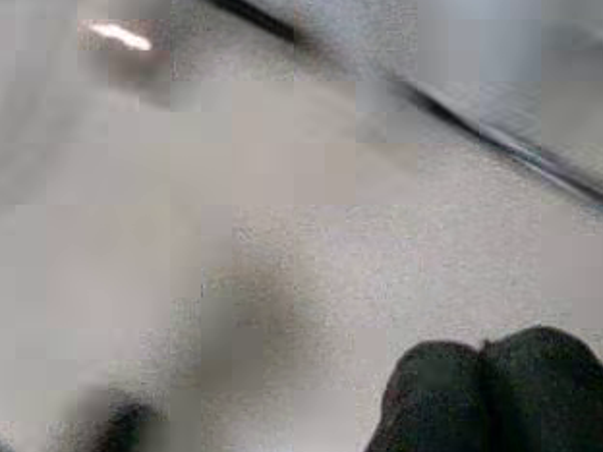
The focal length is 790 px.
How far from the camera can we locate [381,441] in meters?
0.073

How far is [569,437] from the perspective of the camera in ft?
0.221

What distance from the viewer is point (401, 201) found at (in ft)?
2.396

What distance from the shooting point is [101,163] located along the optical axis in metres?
0.843

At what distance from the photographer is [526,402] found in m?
0.074

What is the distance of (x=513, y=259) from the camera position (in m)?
0.682

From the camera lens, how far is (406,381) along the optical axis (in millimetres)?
82
